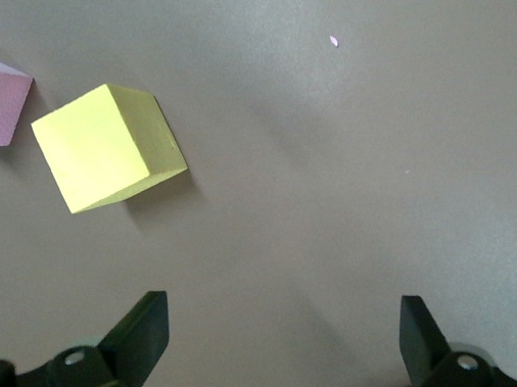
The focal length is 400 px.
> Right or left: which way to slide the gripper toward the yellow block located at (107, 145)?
Left.
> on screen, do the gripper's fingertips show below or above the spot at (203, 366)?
Above.
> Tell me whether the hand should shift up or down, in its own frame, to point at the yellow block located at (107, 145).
Up.
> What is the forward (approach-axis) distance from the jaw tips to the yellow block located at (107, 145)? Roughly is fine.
0.09 metres.
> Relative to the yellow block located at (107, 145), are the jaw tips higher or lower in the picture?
Lower.
